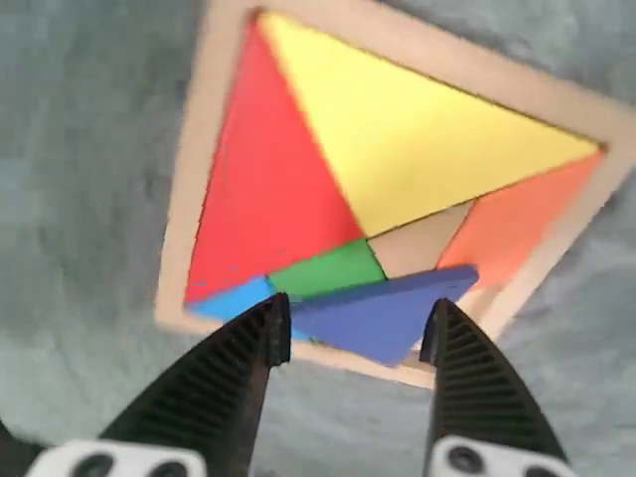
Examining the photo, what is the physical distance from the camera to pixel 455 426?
0.083m

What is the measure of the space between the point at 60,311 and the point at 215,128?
11.4 cm

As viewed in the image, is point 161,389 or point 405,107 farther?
point 405,107

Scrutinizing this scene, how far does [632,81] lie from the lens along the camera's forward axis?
13.4 cm

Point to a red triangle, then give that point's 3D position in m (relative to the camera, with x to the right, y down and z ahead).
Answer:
[268,199], at (-0.015, -0.011, 0.148)

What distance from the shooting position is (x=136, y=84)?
0.139 m

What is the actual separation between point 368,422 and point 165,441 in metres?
0.166

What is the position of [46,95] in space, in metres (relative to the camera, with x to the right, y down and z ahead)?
(-0.083, -0.043, 0.141)

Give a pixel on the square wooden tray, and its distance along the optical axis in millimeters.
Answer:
(397, 40), 120 millimeters

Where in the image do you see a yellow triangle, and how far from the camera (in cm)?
(397, 139), 13.5 cm

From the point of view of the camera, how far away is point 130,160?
0.152m

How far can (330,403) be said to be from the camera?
0.714 feet

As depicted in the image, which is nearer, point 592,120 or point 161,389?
point 161,389

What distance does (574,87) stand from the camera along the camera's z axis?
5.02 inches

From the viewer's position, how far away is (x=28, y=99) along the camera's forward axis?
0.141 metres

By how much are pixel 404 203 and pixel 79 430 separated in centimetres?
21.9

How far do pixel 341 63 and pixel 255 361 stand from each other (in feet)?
0.265

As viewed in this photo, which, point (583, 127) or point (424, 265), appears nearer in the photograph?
point (583, 127)

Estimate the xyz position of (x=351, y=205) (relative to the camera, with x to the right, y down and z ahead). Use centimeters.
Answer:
(1.2, -0.9, 14.8)

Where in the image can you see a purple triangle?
(378, 318)

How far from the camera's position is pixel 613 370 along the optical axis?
197mm
